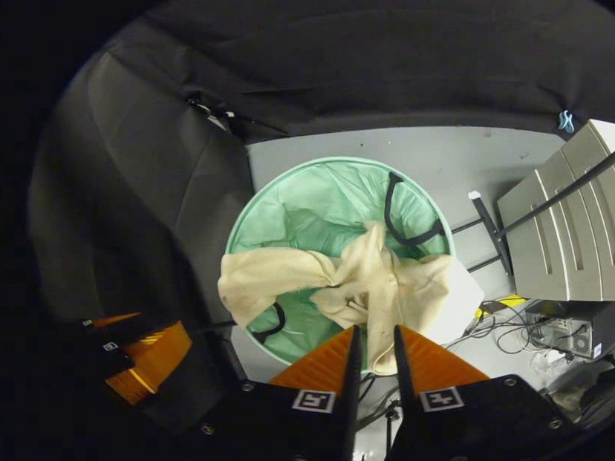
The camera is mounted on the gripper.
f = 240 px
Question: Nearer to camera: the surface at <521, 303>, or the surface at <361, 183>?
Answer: That would be the surface at <361, 183>.

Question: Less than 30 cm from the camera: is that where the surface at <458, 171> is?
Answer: Nope

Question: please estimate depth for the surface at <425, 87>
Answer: It's roughly 60.4 cm from the lens.

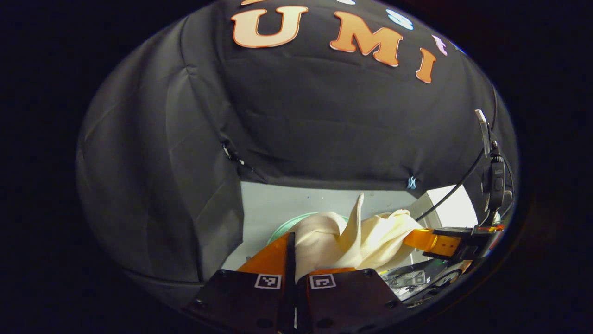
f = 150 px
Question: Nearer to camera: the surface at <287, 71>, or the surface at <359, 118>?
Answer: That would be the surface at <287, 71>.

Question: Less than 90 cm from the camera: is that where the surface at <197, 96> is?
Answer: Yep

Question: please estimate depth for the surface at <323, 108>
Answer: It's roughly 68.2 cm from the lens.

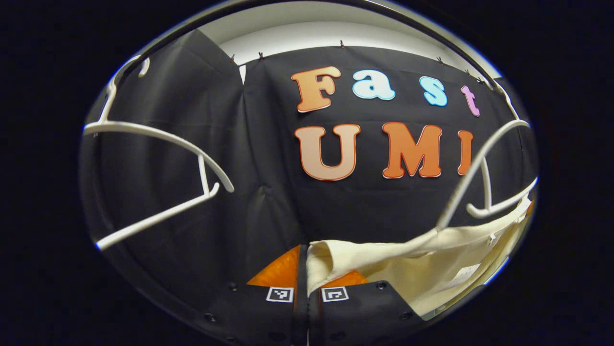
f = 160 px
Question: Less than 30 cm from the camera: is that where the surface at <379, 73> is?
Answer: Nope

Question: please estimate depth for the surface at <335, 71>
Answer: It's roughly 70.0 cm from the lens.

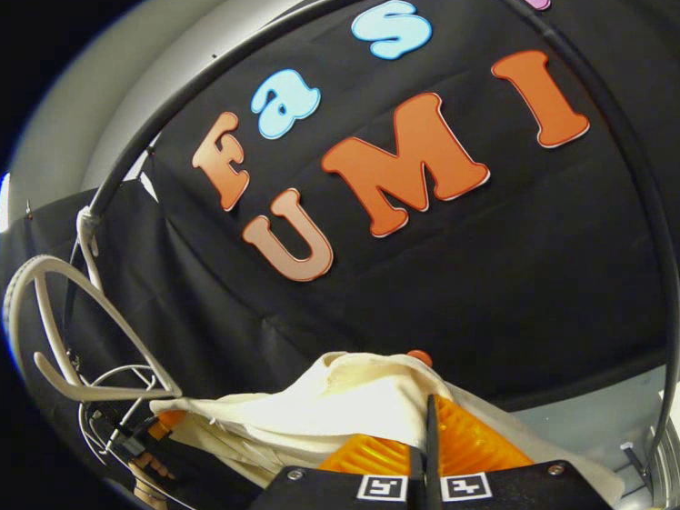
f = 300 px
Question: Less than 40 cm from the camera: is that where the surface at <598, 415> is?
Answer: Nope

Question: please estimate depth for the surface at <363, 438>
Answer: It's roughly 9.8 cm from the lens.

